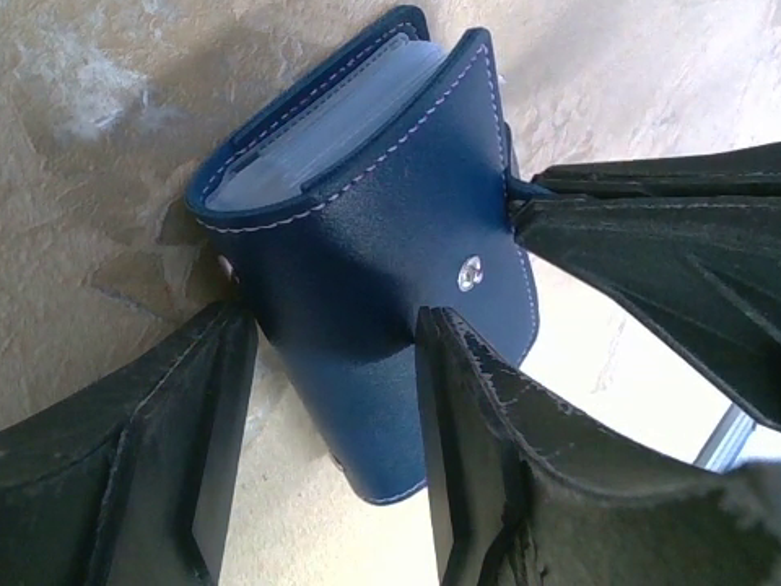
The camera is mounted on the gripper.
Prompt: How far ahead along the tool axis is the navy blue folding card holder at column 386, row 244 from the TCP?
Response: Approximately 7 mm.

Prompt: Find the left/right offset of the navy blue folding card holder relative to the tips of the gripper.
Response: 11 mm right.

